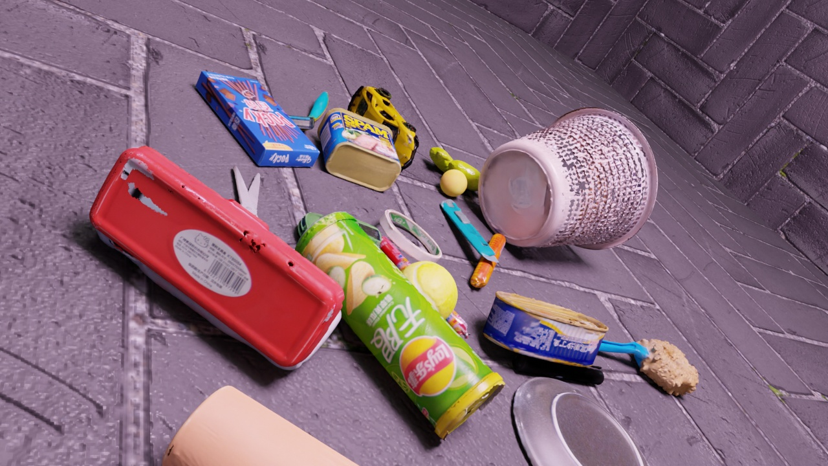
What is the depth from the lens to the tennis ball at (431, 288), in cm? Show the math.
Edge pixels: (410, 264), (453, 311)
Physical size parallel to the image plane ≈ 6.4 cm
Size in pixels = √((453 − 410)² + (311 − 264)²) = 64 px
Focal length ≈ 590 px
Distance from the camera = focal length × physical size ÷ size in pixels = 590 × 6.4 ÷ 64 = 59.0 cm
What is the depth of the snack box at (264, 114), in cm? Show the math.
Edge pixels: (212, 72), (292, 167)
Physical size parallel to the image plane ≈ 15.2 cm
Size in pixels = √((292 − 212)² + (167 − 72)²) = 124 px
Distance from the camera = focal length × physical size ÷ size in pixels = 590 × 15.2 ÷ 124 = 72.3 cm
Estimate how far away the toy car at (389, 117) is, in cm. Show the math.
Edge pixels: (357, 89), (415, 153)
Physical size parallel to the image plane ≈ 12.7 cm
Size in pixels = √((415 − 357)² + (153 − 89)²) = 86 px
Distance from the camera = focal length × physical size ÷ size in pixels = 590 × 12.7 ÷ 86 = 87.1 cm
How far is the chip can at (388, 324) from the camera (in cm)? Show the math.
Edge pixels: (311, 213), (474, 412)
Physical size parallel to the image plane ≈ 22.9 cm
Size in pixels = √((474 − 311)² + (412 − 213)²) = 257 px
Distance from the camera = focal length × physical size ÷ size in pixels = 590 × 22.9 ÷ 257 = 52.6 cm
